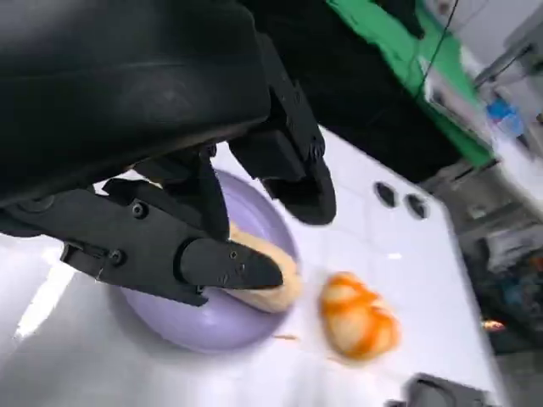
Which is farther away in this picture, pixel (517, 96) or pixel (516, 298)?

Pixel (517, 96)

Give the depth of pixel (231, 362) relative to the camera. Answer in inches.

11.4 in

How big is the depth gap between pixel (436, 34) and pixel (26, 337) in inches?

33.7 in

I need the actual distance from pixel (231, 362) to pixel (516, 298), not the on-screen one. Answer in inches.

41.5 in

depth of pixel (425, 170)
Answer in inches.

33.6 in

If I'm looking through this camera, how far away is pixel (139, 350) in inches?

10.1 in

